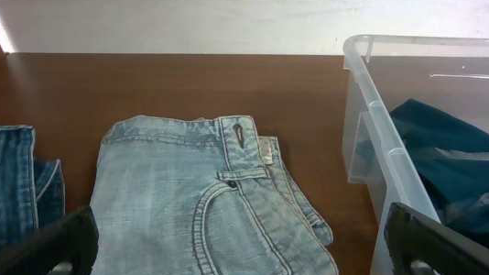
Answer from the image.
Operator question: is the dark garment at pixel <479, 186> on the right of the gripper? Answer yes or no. Yes.
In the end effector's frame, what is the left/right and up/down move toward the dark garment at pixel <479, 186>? Right 18cm, down 7cm.
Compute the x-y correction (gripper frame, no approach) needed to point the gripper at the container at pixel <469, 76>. Right 24cm, down 3cm.
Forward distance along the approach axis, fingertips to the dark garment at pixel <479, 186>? ~11cm.
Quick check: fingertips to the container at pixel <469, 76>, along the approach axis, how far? ~23cm.
